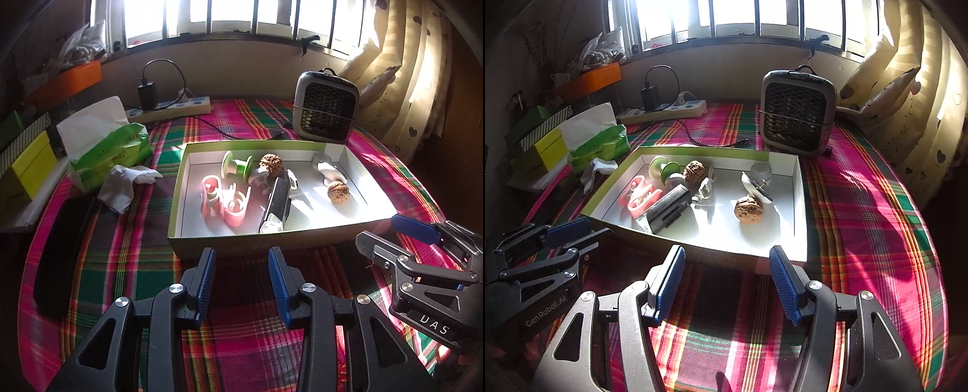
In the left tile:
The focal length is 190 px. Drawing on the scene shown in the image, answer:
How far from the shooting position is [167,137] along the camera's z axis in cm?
31.6

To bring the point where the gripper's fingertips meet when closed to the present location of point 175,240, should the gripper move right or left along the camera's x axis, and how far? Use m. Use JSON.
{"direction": "left", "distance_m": 0.050}

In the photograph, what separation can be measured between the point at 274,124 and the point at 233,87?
0.877ft

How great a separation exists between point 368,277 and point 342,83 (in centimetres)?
29.6

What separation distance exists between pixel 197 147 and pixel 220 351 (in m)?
0.229

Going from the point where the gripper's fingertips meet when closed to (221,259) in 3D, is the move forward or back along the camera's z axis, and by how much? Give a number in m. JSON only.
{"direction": "forward", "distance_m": 0.033}

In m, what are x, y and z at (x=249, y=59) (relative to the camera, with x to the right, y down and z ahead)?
(0.026, -0.455, 0.449)

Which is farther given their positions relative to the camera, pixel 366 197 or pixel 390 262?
pixel 366 197

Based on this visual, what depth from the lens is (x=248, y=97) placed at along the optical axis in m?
0.520

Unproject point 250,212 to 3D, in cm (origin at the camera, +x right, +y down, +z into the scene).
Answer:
(1.0, 0.8, 19.9)

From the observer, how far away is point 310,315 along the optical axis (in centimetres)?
6.2

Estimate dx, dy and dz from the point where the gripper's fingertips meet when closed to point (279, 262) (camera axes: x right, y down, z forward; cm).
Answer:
(2.1, -0.3, -3.2)

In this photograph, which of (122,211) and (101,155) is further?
(101,155)

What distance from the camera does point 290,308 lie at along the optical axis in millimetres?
68

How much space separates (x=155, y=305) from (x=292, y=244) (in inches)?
4.86

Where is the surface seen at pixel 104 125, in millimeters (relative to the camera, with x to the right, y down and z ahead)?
(-209, -121, 207)

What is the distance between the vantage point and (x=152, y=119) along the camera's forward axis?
0.373 meters

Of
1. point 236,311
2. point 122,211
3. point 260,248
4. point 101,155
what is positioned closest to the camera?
point 236,311

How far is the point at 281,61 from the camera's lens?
1.515 ft

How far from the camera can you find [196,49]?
40.1cm

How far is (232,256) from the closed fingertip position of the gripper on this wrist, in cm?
3.4

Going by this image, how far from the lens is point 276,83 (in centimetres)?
51.9

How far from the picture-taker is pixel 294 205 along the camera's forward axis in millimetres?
209

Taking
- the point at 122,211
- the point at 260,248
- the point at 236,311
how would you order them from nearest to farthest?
1. the point at 236,311
2. the point at 260,248
3. the point at 122,211

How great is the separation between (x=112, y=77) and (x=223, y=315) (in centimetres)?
68.6

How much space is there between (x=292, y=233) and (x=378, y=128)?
2.529 feet

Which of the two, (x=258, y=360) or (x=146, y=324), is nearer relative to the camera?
(x=146, y=324)
